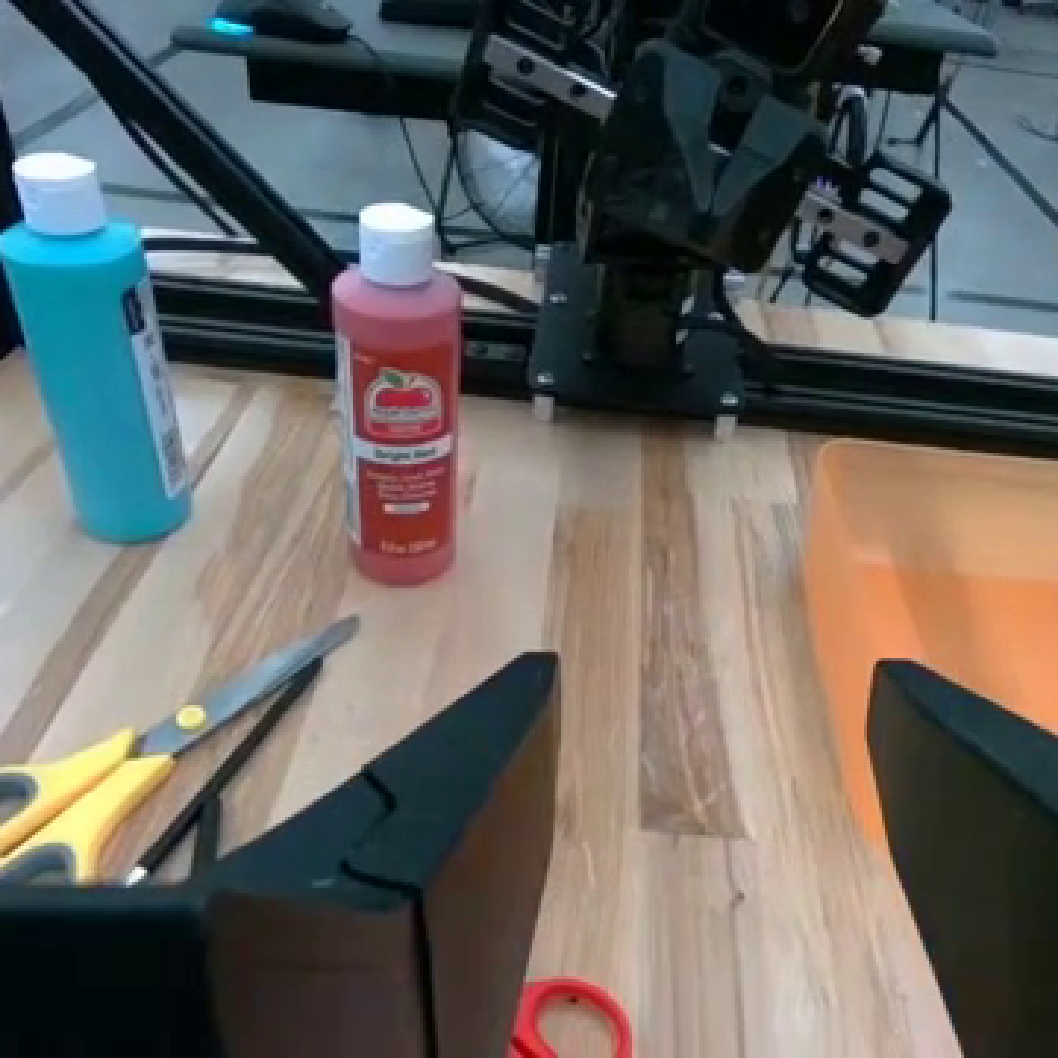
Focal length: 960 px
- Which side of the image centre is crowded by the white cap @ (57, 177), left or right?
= left
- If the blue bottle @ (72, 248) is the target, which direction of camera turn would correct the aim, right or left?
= left
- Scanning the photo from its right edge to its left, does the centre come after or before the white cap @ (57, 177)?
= before
